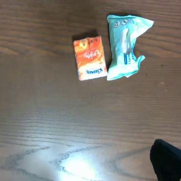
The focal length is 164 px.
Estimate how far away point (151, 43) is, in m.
0.330
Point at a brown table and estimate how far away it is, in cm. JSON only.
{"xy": [36, 115], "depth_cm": 32.3}
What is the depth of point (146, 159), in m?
0.336
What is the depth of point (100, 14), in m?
0.324
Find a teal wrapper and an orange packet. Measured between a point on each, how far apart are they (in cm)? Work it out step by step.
Teal wrapper: at (125, 46), depth ≈ 28.6 cm
Orange packet: at (89, 57), depth ≈ 29.1 cm
Difference across the image ≈ 6.6 cm
Depth difference = 29.1 - 28.6 = 0.5 cm
Total distance = sqrt(difference across the image^2 + depth difference^2) = sqrt(6.6^2 + 0.5^2) = 6.6 cm
